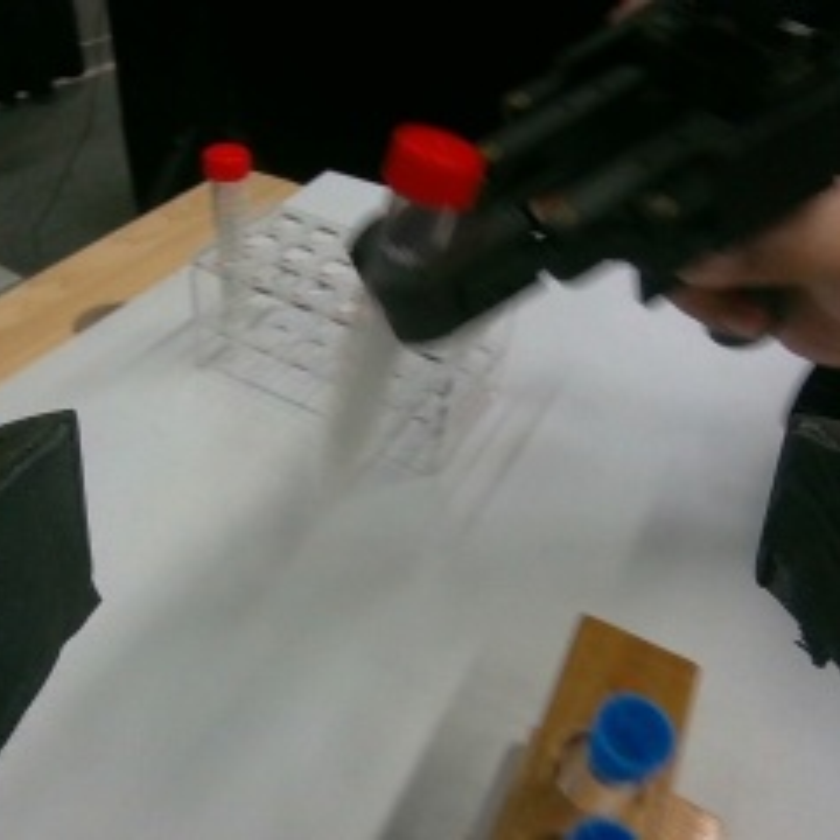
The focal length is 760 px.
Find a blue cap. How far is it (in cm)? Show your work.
Pixel: (628, 733)
Endpoints: (631, 694), (631, 782)
Span in the image = 782 - 694 = 88 px
True span ≈ 1.8 cm
Distance = focal length * true span / span in the image = 760 * 1.8 / 88 = 15.5 cm
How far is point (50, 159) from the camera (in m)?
2.086
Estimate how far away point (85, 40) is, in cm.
257.2
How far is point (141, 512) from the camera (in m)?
0.355
